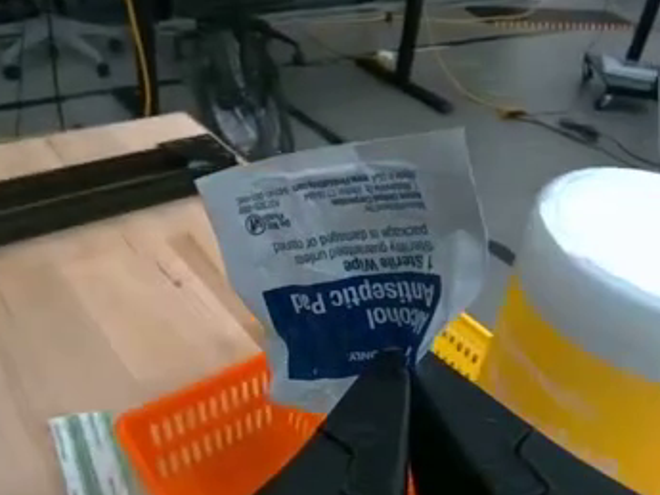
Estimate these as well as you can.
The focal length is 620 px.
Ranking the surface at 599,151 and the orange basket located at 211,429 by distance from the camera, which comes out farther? The surface at 599,151
